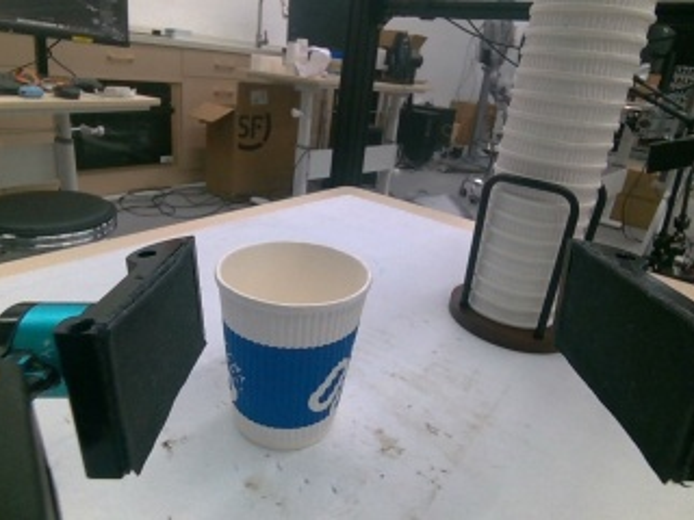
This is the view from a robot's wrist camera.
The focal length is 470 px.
How far is the spot at (491,477) from where the picture was taken? Use feet. Reply in plain English. -> The distance between the lens and the spot at (491,477) is 0.8 ft.
Which one is deeper in the image, the spot at (367,50) or the spot at (400,395)? Reply in plain English. -> Of the pair the spot at (400,395) and the spot at (367,50), the one farther out is the spot at (367,50).
Find the depth of the spot at (280,159). Use feet. Reply in plain English. -> Relative to the camera, the spot at (280,159) sits at a depth of 9.1 ft.
Say the depth of the spot at (109,176). Use feet. Reply in plain English. -> Relative to the camera, the spot at (109,176) sits at a depth of 8.3 ft.
How far does the spot at (374,183) lie from the point of view of this shot? Use feet. Reply in plain English. -> Looking through the camera, the spot at (374,183) is about 10.6 ft away.
i need the depth for the spot at (450,94)
Use feet. Reply in plain English. -> The range from the camera to the spot at (450,94) is 15.9 ft.
dist the spot at (450,94) to the spot at (109,176)? Use feet. Reply in plain English. -> As the crow flies, the spot at (450,94) to the spot at (109,176) is 11.6 ft.
